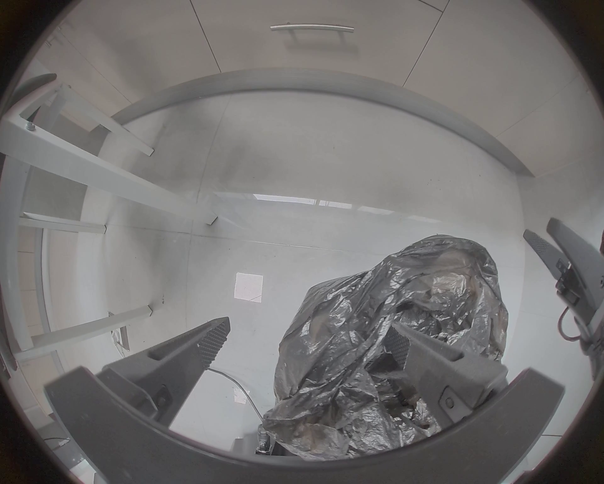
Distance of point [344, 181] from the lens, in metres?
0.35 m.

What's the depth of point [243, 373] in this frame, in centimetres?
32 cm.

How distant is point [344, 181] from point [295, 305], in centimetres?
30 cm.

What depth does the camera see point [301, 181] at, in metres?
0.35 m.

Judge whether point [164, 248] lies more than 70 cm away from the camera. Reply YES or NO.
NO.

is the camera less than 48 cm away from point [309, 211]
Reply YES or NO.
YES.

